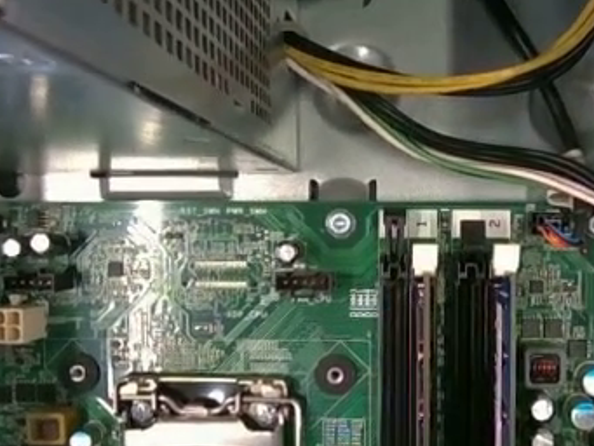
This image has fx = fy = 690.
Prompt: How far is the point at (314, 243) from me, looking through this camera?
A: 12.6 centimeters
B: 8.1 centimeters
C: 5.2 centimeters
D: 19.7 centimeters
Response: D

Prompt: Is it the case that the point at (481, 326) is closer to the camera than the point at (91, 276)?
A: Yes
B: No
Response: A

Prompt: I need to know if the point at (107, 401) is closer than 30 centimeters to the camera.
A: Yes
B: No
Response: A

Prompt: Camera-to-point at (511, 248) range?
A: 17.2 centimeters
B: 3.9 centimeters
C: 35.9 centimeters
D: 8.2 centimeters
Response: A

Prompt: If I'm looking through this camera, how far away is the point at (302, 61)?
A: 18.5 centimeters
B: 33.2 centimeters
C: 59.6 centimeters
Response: A

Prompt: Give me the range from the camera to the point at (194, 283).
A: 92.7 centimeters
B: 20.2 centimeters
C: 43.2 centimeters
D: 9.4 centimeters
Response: B

